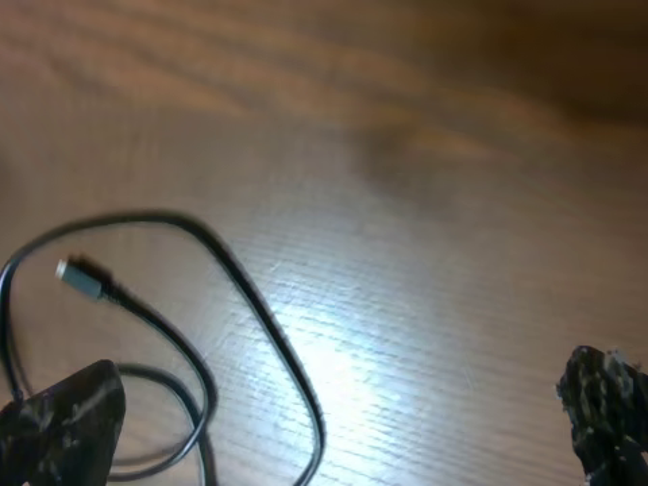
From the viewpoint of this photo, the spot at pixel x=502, y=45 is 155 millimetres away.
The camera is separated from the spot at pixel x=132, y=354 by 221 millimetres.
Comparing the spot at pixel x=389, y=186 and the spot at pixel x=232, y=438, the more distant object is the spot at pixel x=232, y=438.
The distance between the camera and the spot at pixel x=331, y=128 comes out to 175 millimetres.
The z-distance from the camera to the spot at pixel x=170, y=76 is 188 millimetres.
